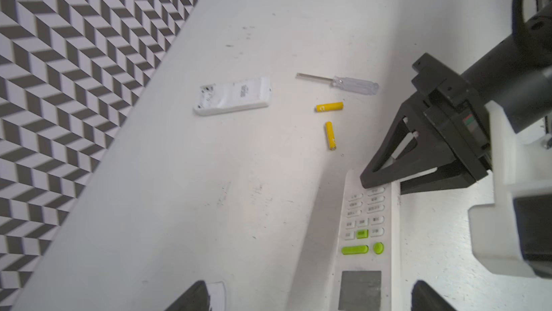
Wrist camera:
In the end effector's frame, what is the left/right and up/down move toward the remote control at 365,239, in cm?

Right by 5.2 centimetres and down by 4.9 centimetres

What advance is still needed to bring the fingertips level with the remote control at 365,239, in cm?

7.9 centimetres

